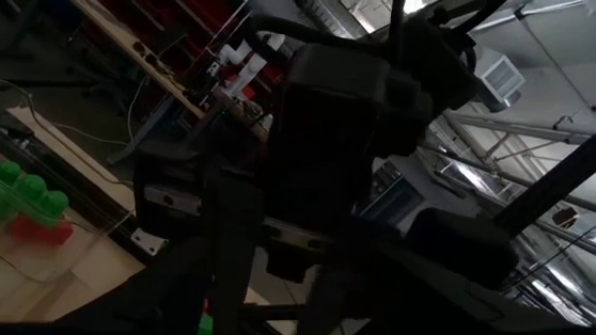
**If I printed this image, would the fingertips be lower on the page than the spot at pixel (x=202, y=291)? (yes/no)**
no

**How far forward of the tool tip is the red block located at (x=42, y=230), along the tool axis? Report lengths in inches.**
about 12 inches

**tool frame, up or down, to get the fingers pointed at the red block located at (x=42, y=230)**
down

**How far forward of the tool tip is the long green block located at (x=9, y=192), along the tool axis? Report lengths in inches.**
about 12 inches

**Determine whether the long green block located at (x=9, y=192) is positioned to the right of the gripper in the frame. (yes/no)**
no

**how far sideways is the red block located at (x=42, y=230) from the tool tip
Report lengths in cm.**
28 centimeters to the left

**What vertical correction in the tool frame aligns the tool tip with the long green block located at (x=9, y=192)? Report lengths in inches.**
3 inches down

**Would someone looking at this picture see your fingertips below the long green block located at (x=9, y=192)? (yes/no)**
yes

